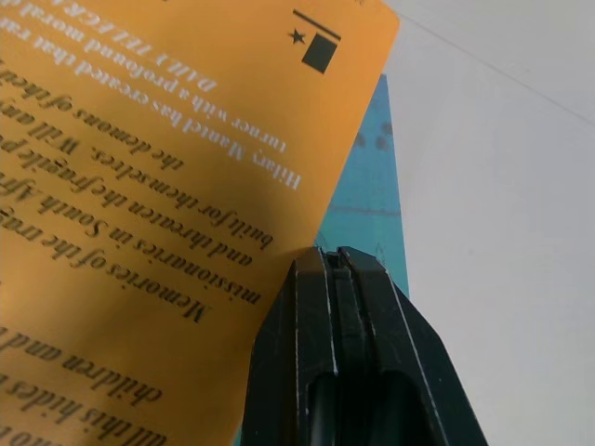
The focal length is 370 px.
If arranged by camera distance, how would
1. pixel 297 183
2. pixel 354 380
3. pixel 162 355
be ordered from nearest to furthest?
pixel 354 380 < pixel 162 355 < pixel 297 183

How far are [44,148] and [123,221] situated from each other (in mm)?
26

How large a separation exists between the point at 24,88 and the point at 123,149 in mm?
28

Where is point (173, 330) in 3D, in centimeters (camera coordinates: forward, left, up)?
(8.2, 2.7, -2.4)

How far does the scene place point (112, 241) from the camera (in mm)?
85

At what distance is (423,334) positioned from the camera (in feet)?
0.21

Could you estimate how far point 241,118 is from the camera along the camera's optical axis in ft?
0.34

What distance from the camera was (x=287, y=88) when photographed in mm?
112

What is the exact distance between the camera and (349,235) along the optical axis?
13.0 centimetres

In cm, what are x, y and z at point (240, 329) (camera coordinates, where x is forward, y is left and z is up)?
(8.8, 1.2, -2.5)

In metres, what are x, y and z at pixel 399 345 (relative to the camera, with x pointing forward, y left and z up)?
(0.060, -0.018, -0.020)

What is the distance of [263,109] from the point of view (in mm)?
107

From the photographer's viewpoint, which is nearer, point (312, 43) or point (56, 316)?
point (56, 316)

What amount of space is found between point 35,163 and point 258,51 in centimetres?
6.9

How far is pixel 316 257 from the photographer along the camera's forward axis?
85mm

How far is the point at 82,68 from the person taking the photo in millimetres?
94

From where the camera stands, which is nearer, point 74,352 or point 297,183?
point 74,352

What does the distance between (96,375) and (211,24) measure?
100mm

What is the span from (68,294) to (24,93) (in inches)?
2.03

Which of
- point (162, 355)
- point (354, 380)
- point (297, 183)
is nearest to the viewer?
point (354, 380)

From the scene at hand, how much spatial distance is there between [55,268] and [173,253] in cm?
2.5

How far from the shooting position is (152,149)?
9.4cm

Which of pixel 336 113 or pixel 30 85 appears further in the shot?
pixel 336 113
